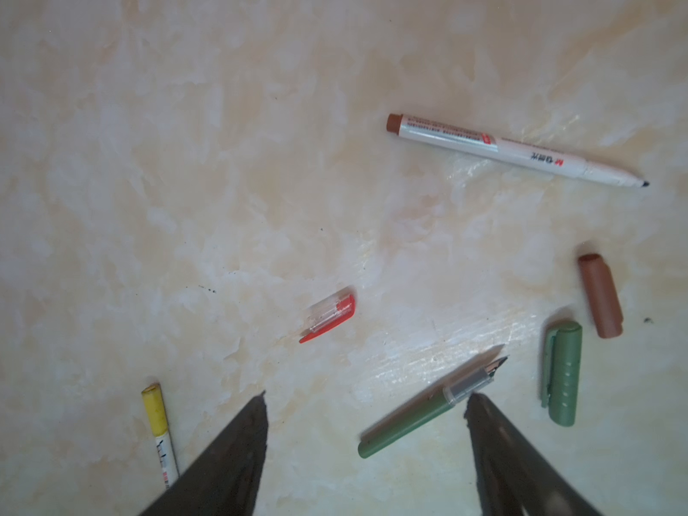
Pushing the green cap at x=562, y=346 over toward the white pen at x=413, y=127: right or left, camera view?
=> Left.
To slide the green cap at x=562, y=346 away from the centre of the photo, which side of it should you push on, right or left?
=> Left.
